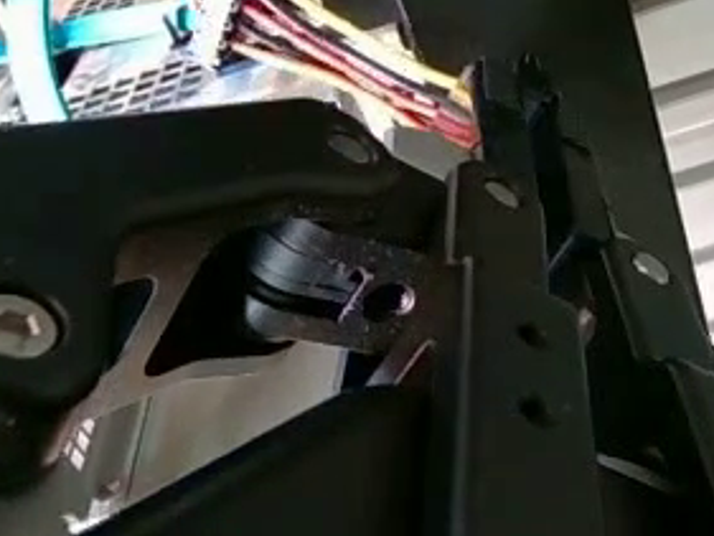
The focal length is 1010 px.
- How far off is the spot at (707, 461) from the spot at (156, 115) (centimetres)? Number only.
= 6.3
- What's the camera's distance to the spot at (156, 115) (centimetres)? Number only.
= 10.4
- Of the spot at (677, 361) and the spot at (31, 405), which one is farther from the camera?
= spot at (677, 361)
- What's the distance from my viewpoint to the spot at (537, 369) (centimetres)? Number only.
= 8.9
- Tell me which of the spot at (583, 285) and the spot at (707, 461) sits nearer to the lens.
= spot at (707, 461)
- How much distance separates the camera from the spot at (278, 328) (centimetres)? Number only.
= 11.2
